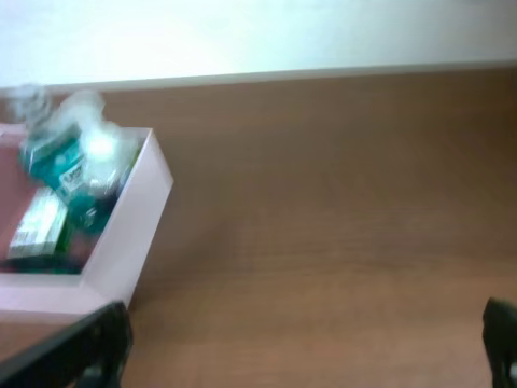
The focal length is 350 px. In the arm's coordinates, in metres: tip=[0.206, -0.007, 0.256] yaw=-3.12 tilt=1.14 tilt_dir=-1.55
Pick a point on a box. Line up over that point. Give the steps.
Box: at (17, 296)
Going straight down, the gripper lands: below the picture
Error right in the picture ≈ -0.268 m
Error up in the picture ≈ 0.101 m
Picture right, in the arm's axes = (cos(yaw), sin(yaw)) = (cos(-3.12), sin(-3.12)) = (-1.000, -0.022)
Picture up, in the arm's axes = (-sin(yaw), cos(yaw)) = (0.022, -1.000)
Move = error right × picture right + error up × picture up = -0.268 × (-1.000, -0.022) + 0.101 × (0.022, -1.000) = (0.270, -0.095) m
Target = tip + move = (0.206, -0.007) + (0.270, -0.095) = (0.476, -0.102) m
Length of the move = √(0.270² + (-0.095)²) = 0.286 m
Already lined up (within 0.02 m)? 0.286 ≥ 0.02, so no
